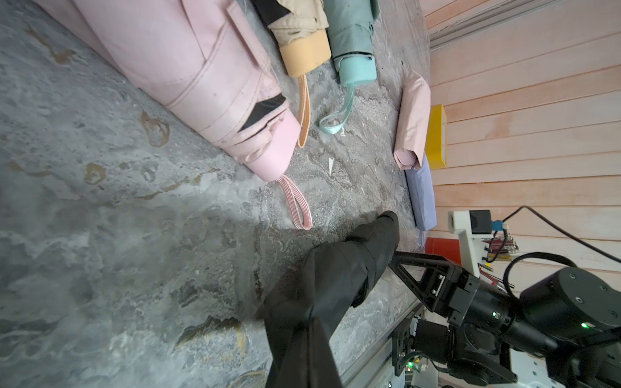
- Is the surface at <91, 23> nearer to the point the photo was taken from than the surface at <410, 123>?
= yes
- For this image, determine the depth of the surface at <230, 30>. I need it in m. Just the number.
= 0.112
- Pick the nearer of the surface at <524, 61> and the surface at <84, 45>.
= surface at <84, 45>
